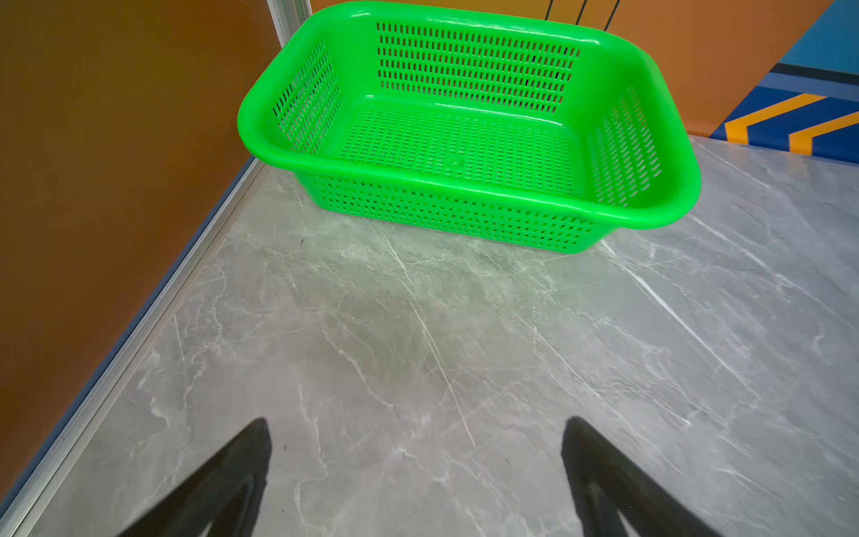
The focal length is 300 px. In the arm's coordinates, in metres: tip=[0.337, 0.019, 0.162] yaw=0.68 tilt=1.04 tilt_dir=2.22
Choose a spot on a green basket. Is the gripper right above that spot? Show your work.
Green basket: at (442, 211)
Spot straight below the gripper: (407, 457)
Gap right in the picture ≈ 0.028 m
Gap up in the picture ≈ 0.173 m
Picture right, in the arm's axes = (cos(yaw), sin(yaw)) = (cos(0.68), sin(0.68)) = (0.778, 0.629)
Picture up, in the arm's axes = (-sin(yaw), cos(yaw)) = (-0.629, 0.778)
Move = gap right · picture right + gap up · picture up = 0.028 · (0.778, 0.629) + 0.173 · (-0.629, 0.778) = (-0.087, 0.152) m
New position = tip + move = (0.337, 0.019) + (-0.087, 0.152) = (0.250, 0.171) m
Length of the move = √((-0.087)² + 0.152²) = 0.175 m
Lined up (within 0.02 m)? 0.175 ≥ 0.02, so no
